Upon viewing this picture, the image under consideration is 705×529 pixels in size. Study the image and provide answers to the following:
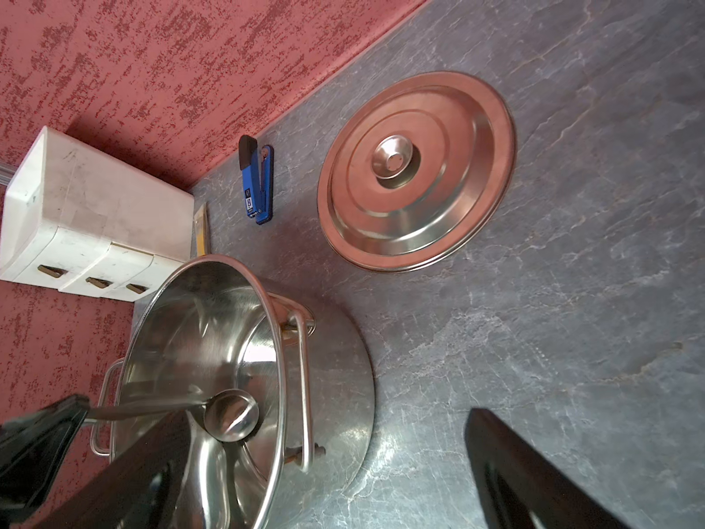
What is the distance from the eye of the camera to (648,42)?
30.1 centimetres

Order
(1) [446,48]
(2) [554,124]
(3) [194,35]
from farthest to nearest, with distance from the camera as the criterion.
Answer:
(3) [194,35] → (1) [446,48] → (2) [554,124]

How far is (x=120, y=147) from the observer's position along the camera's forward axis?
23.59 inches

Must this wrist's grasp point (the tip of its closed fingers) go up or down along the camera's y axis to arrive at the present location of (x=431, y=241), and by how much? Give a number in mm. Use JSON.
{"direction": "up", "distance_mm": 74}

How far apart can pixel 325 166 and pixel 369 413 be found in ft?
1.100

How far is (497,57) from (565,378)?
1.112ft

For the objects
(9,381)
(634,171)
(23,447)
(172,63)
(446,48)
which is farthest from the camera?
(9,381)

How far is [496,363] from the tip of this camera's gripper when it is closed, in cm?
25.3

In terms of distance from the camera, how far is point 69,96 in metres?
0.484

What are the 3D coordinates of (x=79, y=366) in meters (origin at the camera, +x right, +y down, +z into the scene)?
(-0.634, 0.221, 0.629)

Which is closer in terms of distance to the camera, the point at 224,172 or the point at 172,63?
the point at 172,63

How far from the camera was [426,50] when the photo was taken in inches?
16.94

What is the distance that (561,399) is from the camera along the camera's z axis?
0.890 ft

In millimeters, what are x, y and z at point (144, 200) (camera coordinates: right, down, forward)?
(-432, -124, 570)

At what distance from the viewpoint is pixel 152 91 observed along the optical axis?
51.0 cm

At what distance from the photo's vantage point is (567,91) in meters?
0.326

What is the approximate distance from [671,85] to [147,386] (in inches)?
23.98

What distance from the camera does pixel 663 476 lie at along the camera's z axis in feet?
0.772

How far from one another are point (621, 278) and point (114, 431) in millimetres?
515

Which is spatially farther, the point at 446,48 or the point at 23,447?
the point at 446,48

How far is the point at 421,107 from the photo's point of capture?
39.5cm

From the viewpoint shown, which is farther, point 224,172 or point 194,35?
point 224,172

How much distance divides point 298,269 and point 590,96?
38.3 cm

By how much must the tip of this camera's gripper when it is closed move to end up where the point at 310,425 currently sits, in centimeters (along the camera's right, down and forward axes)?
(-2.0, 5.2, 10.3)

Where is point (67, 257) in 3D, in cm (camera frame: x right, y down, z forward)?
(-52.0, -1.1, 48.8)

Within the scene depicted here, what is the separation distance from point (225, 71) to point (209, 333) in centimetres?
42.9

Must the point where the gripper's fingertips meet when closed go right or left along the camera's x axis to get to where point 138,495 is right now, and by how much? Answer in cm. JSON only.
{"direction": "left", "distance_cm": 4.3}
